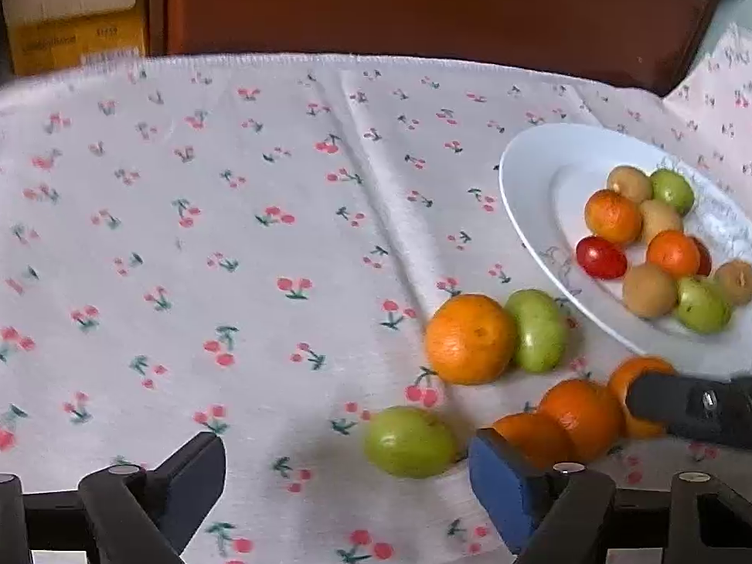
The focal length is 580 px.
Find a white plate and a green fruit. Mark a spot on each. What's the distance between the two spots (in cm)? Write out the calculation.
White plate: at (554, 167), depth ≈ 32.0 cm
Green fruit: at (537, 314), depth ≈ 22.2 cm
Difference across the image ≈ 9.6 cm
Depth difference = 32.0 − 22.2 = 9.8 cm
Total distance = √(difference across the image² + depth difference²) = √(9.6² + 9.8²) = 13.7 cm
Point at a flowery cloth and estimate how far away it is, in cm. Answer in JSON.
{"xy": [108, 265], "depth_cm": 23.0}
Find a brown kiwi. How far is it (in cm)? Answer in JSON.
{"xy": [649, 293], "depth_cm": 24.1}
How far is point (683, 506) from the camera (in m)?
0.079
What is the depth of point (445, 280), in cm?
25.5
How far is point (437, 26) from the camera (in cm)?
37.4
